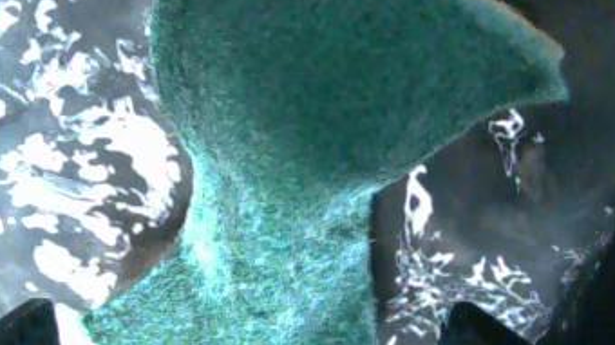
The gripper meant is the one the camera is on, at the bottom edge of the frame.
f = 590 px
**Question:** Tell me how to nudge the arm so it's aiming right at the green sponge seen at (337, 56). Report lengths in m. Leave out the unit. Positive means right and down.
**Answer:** (0.015, -0.041)

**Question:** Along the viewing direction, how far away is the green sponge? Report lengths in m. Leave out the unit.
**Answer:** 0.094

